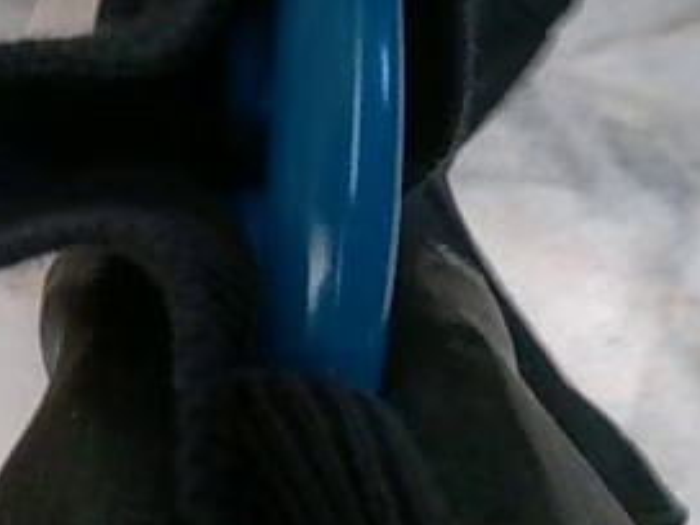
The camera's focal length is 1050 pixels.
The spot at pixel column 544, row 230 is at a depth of 84.1 centimeters.
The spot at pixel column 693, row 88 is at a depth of 88.2 centimeters.
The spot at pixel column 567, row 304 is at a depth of 81.9 centimeters.
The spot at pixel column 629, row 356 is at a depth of 80.4 centimeters.
